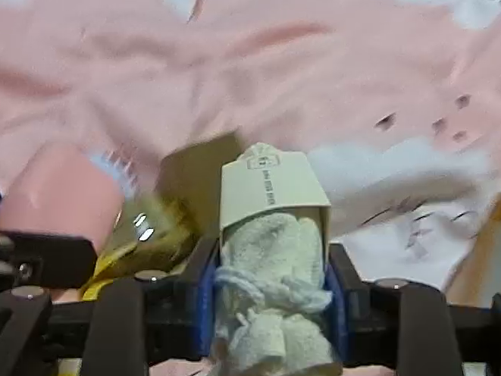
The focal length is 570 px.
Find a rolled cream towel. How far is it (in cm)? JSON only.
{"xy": [275, 292], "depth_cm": 11.8}
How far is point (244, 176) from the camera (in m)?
0.15
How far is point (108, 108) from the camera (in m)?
0.41
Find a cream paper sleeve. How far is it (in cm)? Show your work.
Location: (271, 190)
Opposite edges: (221, 192), (329, 204)
Size in the image = sqrt((329 - 221)**2 + (204 - 192)**2) = 109 px
True size ~ 2.8 cm
Distance from the camera = focal length * true size / size in the image = 570 * 2.8 / 109 = 14.6 cm
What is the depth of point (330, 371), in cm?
10.5
